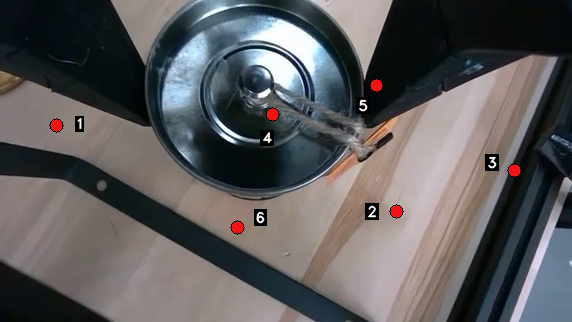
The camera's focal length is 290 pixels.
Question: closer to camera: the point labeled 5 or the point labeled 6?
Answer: the point labeled 5

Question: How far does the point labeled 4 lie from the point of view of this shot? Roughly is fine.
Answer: 0.10 m

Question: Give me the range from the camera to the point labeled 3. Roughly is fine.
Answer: 0.20 m

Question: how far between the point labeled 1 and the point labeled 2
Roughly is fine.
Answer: 0.22 m

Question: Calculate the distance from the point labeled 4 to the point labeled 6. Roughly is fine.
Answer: 0.10 m

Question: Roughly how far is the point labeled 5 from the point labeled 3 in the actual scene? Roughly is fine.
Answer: 0.17 m

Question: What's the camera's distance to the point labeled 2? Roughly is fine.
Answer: 0.19 m

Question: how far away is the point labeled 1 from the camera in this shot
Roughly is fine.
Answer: 0.18 m

